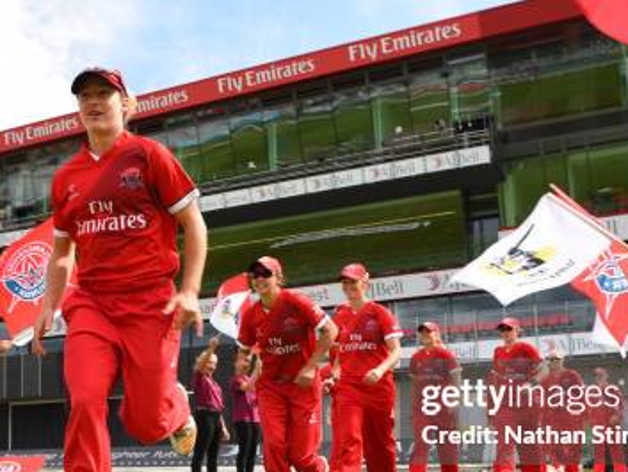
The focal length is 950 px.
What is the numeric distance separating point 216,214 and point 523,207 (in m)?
14.8

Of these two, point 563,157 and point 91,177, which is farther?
point 563,157

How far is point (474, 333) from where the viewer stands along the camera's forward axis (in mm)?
30581

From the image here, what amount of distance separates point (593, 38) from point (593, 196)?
20.1 feet

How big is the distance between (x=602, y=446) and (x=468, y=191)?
84.4 ft

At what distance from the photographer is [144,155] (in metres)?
4.91

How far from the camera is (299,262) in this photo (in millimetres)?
44585

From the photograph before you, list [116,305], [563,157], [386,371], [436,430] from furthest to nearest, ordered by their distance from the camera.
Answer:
[563,157] > [436,430] > [386,371] > [116,305]

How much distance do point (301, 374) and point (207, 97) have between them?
3871 cm

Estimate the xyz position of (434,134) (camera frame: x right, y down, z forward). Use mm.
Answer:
(5126, -4286, 40696)

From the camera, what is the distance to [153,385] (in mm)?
4715

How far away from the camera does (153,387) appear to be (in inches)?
186

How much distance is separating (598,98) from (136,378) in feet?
117

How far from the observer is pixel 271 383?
818cm

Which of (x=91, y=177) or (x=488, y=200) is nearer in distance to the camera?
(x=91, y=177)

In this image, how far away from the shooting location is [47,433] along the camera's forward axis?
49.1 metres

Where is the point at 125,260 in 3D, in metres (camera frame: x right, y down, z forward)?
(-0.95, 0.13, 4.80)

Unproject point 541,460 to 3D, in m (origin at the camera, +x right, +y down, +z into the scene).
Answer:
(2.90, 2.85, 12.02)

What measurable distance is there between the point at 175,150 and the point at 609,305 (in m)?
33.8

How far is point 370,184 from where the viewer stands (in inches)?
1622

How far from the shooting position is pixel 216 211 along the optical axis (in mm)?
45355

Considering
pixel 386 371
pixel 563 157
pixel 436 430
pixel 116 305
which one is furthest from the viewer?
pixel 563 157

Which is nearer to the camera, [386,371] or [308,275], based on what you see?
[386,371]
